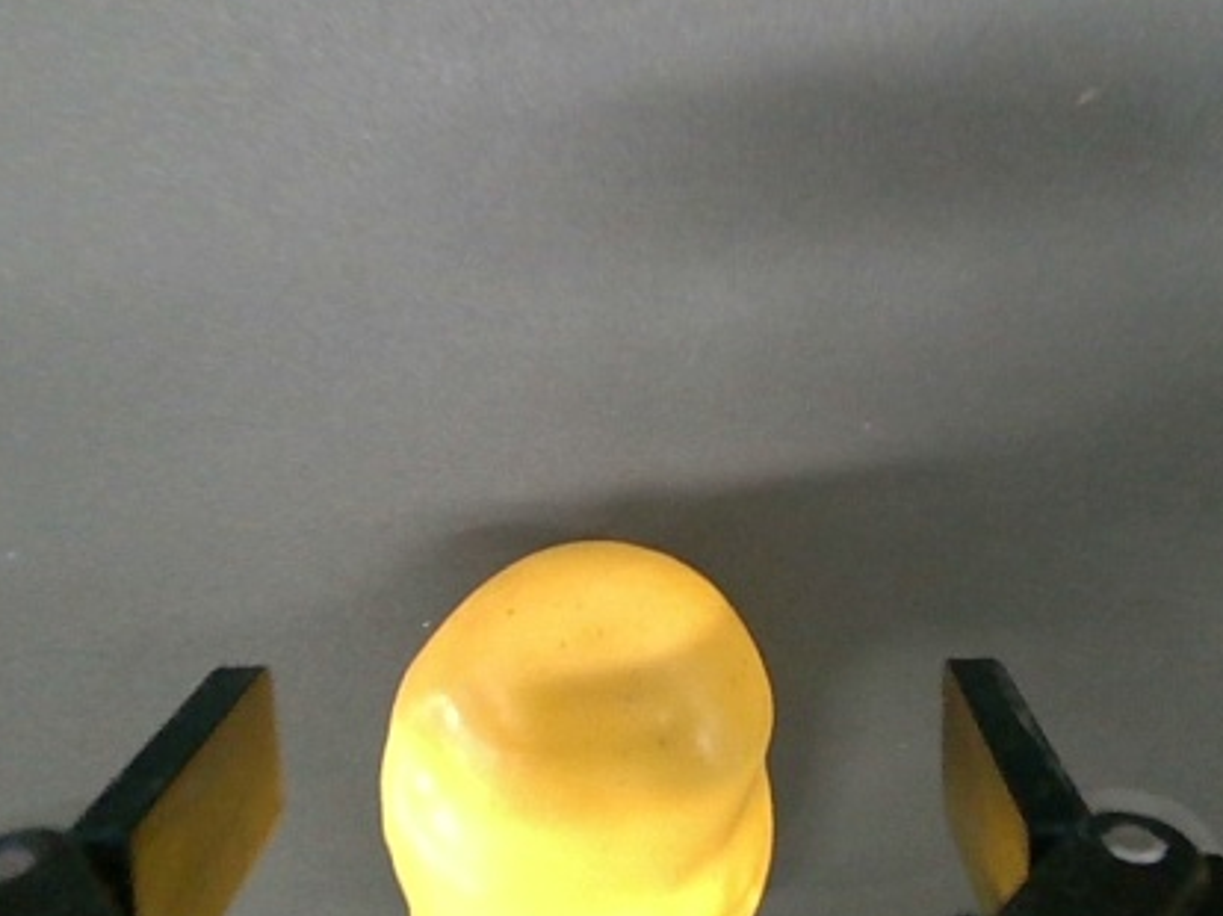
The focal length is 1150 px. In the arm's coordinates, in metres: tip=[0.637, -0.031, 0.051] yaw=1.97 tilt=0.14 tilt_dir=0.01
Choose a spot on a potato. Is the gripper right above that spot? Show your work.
Potato: pixel (586, 766)
Going straight down, the gripper lands at: (620, 702)
Error right in the picture ≈ -0.005 m
Error up in the picture ≈ -0.008 m
Picture right, in the arm's axes = (cos(yaw), sin(yaw)) = (cos(1.97), sin(1.97)) = (-0.389, 0.921)
Picture up, in the arm's axes = (-sin(yaw), cos(yaw)) = (-0.921, -0.389)
Move = error right × picture right + error up × picture up = -0.005 × (-0.389, 0.921) + (-0.008) × (-0.921, -0.389) = (0.009, -0.001) m
Target = tip + move = (0.637, -0.031) + (0.009, -0.001) = (0.646, -0.032) m
Length of the move = √(0.009² + (-0.001)²) = 0.009 m
Lined up (within 0.02 m)? 0.009 < 0.02, so yes
